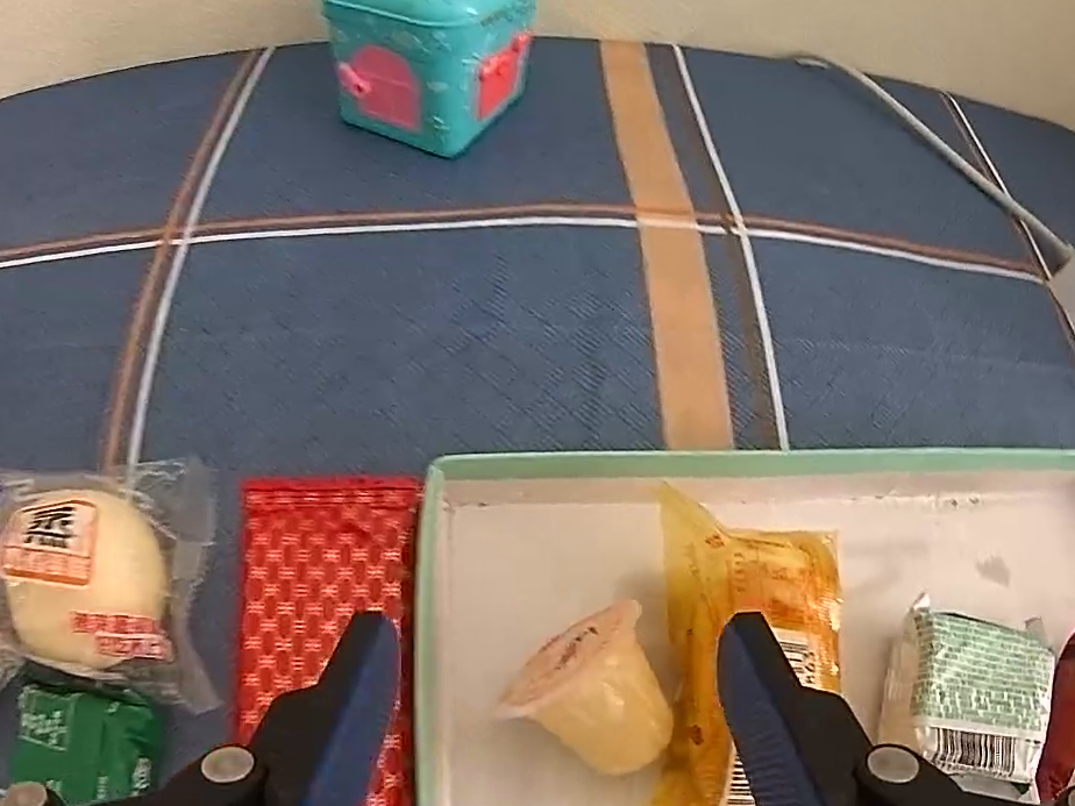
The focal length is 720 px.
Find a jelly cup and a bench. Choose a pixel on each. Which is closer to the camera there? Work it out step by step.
Jelly cup: at (598, 689), depth ≈ 17.0 cm
Bench: at (441, 299), depth ≈ 26.1 cm
Depths: 17.0 < 26.1
Closer to the camera: jelly cup
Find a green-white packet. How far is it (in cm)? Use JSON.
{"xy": [982, 689], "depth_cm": 18.6}
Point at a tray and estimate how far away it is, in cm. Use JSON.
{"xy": [790, 468], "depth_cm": 22.2}
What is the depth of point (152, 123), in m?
0.30
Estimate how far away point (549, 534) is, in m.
0.23
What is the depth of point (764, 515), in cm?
23.5
